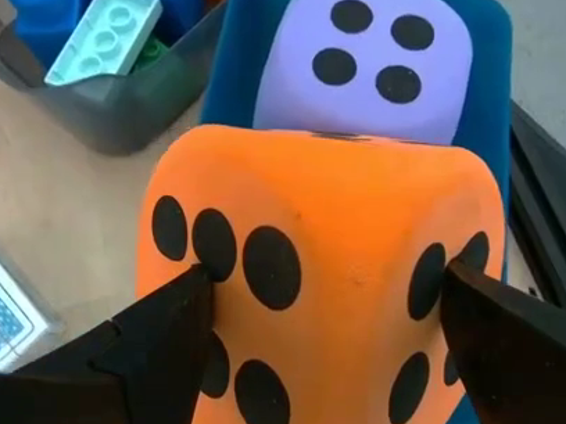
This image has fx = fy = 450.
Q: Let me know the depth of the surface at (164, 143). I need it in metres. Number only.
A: 0.248
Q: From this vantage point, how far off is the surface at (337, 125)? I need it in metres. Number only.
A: 0.162
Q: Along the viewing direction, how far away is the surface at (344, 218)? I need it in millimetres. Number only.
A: 81
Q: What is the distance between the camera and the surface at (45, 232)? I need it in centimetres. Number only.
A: 23.2
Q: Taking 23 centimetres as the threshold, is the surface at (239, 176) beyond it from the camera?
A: No.
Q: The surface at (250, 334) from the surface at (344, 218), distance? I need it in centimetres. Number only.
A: 3.1
